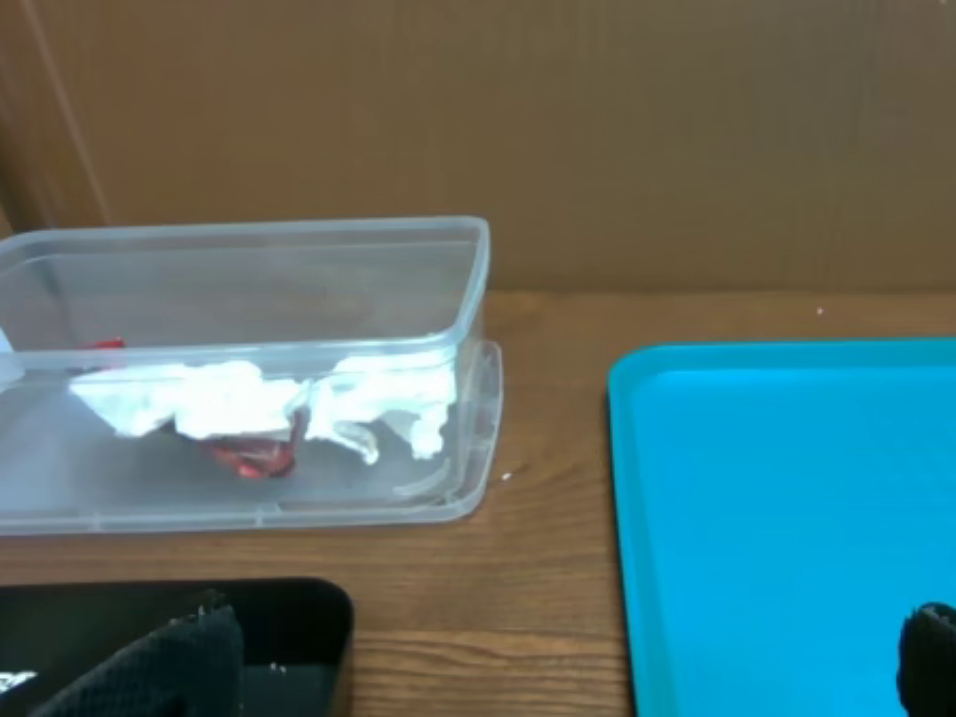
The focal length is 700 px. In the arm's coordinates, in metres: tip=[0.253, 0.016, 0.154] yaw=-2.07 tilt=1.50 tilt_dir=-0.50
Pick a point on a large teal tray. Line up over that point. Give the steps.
Large teal tray: at (863, 479)
Going straight down, the gripper lands: below the image
Gap right in the image ~ 0.159 m
Gap up in the image ~ 0.241 m
Image right, in the arm's axes = (cos(yaw), sin(yaw)) = (cos(-2.07), sin(-2.07)) = (-0.479, -0.878)
Image up, in the arm's axes = (-sin(yaw), cos(yaw)) = (0.878, -0.479)
Move = gap right * image right + gap up * image up = 0.159 * (-0.479, -0.878) + 0.241 * (0.878, -0.479) = (0.135, -0.255) m
Goal = tip + move = (0.253, 0.016) + (0.135, -0.255) = (0.388, -0.239) m
Length of the move = sqrt(0.135**2 + (-0.255)**2) = 0.289 m
Lined up already (within 0.02 m)? 0.289 >= 0.02, so no
